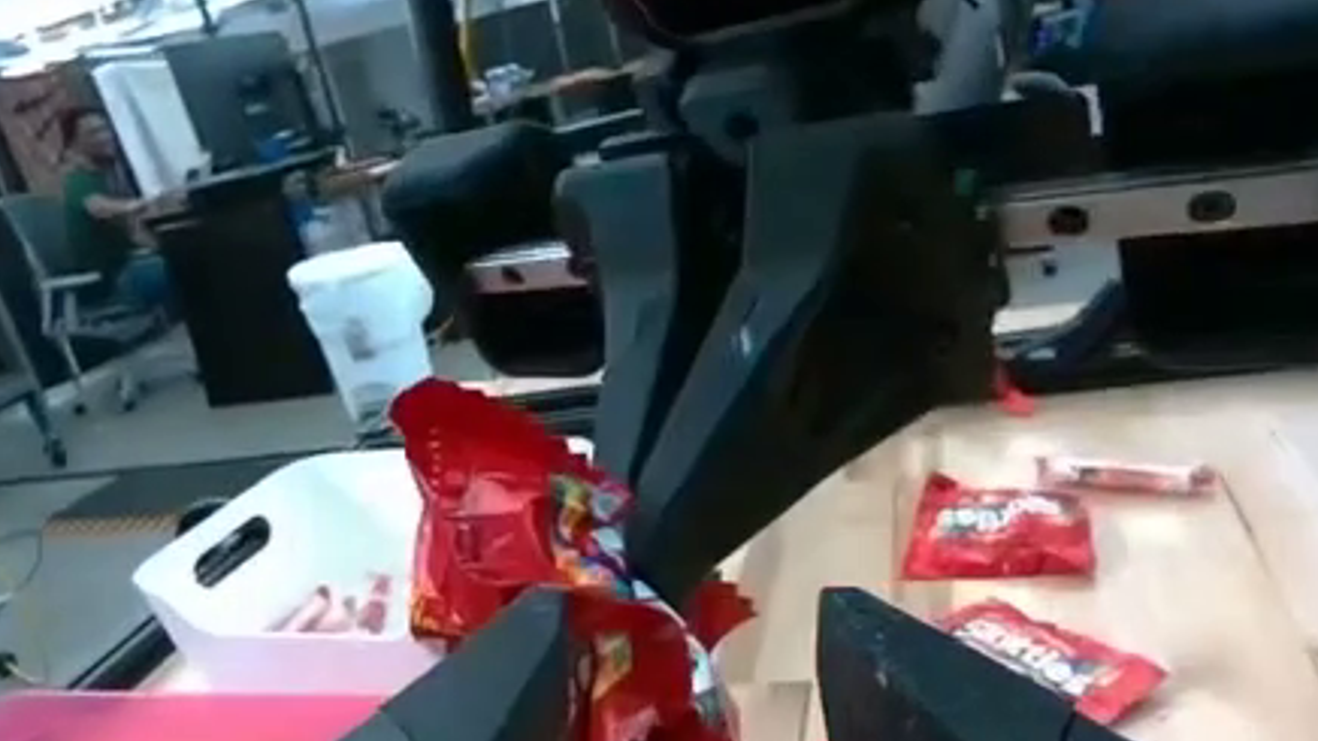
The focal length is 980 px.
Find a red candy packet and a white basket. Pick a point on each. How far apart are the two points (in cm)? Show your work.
Red candy packet: at (993, 533), depth ≈ 44.9 cm
White basket: at (340, 506), depth ≈ 54.8 cm
Difference across the image ≈ 32.7 cm
Depth difference = 54.8 − 44.9 = 9.9 cm
Straight-line distance = √(difference across the image² + depth difference²) = √(32.7² + 9.9²) = 34.2 cm
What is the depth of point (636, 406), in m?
0.161
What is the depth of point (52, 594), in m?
3.029
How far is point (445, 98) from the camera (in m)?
1.065
